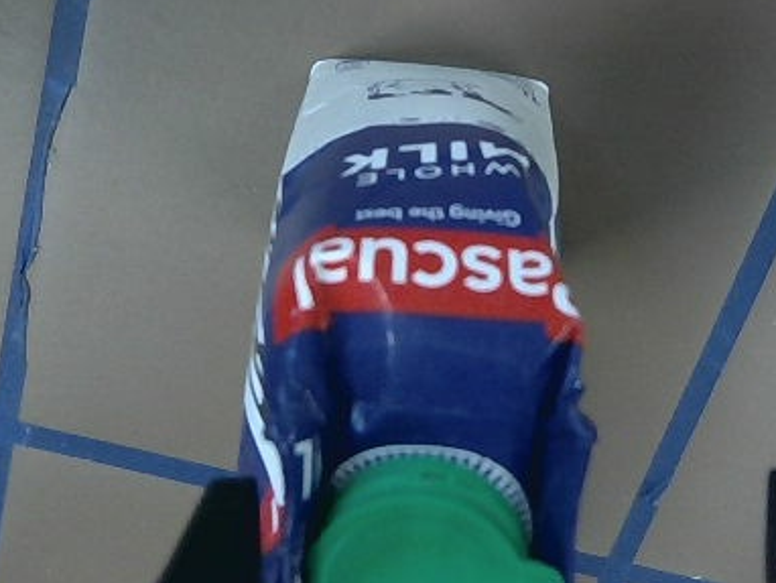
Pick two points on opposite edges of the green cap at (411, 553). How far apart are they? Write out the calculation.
Real span ≈ 2.9 cm
Endpoints: (309, 553), (525, 553)
Span in pixels = 525 - 309 = 216 px
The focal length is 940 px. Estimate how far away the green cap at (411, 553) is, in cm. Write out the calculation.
Depth = focal length · real span / span in pixels = 940 · 2.9 / 216 = 12.6 cm
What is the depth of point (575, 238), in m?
0.318
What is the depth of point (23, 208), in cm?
31.4
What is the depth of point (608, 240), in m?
0.319
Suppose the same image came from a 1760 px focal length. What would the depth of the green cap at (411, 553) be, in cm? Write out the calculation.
Depth = focal length · real span / span in pixels = 1760 · 2.9 / 216 = 23.6 cm
